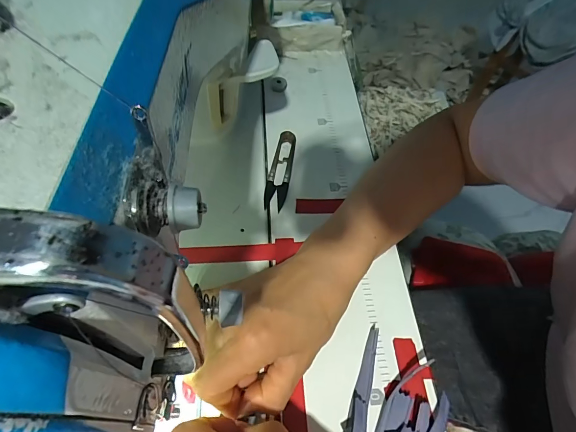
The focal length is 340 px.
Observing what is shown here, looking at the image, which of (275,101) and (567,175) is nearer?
(567,175)

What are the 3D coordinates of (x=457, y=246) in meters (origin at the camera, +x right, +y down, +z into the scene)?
(0.286, 0.051, 0.577)

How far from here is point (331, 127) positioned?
16.13 inches

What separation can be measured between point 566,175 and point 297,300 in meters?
0.222

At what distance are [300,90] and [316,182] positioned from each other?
15.0 cm

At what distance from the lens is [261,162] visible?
377 millimetres

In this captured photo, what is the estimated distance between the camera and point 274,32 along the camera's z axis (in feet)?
1.480

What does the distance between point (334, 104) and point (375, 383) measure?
0.318 metres

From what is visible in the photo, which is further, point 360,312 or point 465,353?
point 465,353

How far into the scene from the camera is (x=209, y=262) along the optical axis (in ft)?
0.995

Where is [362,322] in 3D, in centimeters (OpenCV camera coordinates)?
(6.3, 8.9, 28.6)

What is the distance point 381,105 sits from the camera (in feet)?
2.876

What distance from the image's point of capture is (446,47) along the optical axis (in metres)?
1.990

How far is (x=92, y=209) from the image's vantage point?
8.8 cm

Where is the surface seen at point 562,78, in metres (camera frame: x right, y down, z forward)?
(0.194, -0.097, 0.242)

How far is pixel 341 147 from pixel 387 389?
252 millimetres

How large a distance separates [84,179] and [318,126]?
34.8 centimetres

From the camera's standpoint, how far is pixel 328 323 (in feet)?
0.750

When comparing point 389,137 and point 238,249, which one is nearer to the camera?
point 238,249

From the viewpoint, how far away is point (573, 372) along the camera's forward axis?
24.4 centimetres

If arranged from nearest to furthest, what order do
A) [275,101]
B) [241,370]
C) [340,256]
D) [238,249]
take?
[241,370] → [340,256] → [238,249] → [275,101]

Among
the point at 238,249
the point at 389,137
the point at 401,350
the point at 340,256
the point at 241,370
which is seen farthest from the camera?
the point at 389,137

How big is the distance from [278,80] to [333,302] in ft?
1.024
